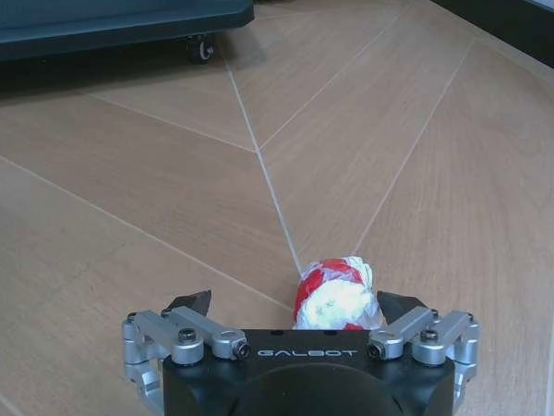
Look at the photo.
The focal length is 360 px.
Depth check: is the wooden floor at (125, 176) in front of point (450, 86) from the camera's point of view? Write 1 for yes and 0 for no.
1
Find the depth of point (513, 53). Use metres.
0.543m or so.
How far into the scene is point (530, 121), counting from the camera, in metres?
Somewhere near 0.416m.
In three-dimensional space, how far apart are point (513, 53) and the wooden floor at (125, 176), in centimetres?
roughly 57.5cm
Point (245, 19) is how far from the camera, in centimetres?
Maybe 47.5cm.
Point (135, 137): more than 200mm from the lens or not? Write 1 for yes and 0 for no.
1
